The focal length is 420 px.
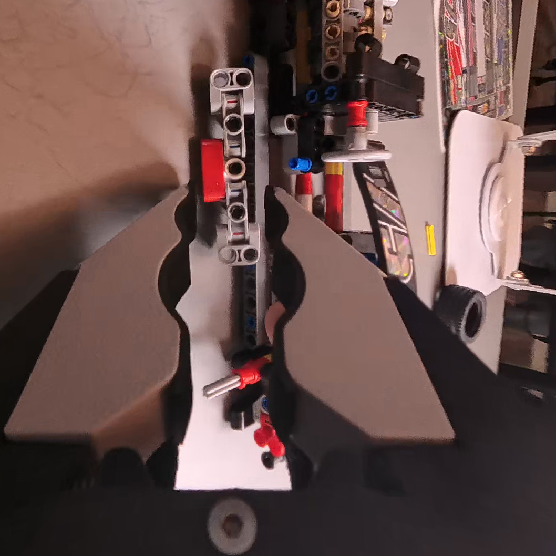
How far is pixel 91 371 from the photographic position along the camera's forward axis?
0.234ft

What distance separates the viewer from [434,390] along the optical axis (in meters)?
0.075

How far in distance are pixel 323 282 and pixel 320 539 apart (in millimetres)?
51

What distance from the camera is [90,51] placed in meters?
0.116

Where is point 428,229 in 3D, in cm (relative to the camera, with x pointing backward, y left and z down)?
(-32.2, -10.8, -3.9)

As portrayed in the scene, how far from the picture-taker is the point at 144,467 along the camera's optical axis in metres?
0.060

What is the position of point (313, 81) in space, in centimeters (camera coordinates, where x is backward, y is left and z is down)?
(-15.6, -1.3, -7.7)

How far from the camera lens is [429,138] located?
30.9 cm

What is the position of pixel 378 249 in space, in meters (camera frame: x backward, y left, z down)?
(-0.162, -0.036, -0.012)

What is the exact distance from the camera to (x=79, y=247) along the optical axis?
12.5 centimetres

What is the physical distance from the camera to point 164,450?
161 millimetres

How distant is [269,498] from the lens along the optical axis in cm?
5.6

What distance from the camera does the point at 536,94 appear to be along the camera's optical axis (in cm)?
263.6
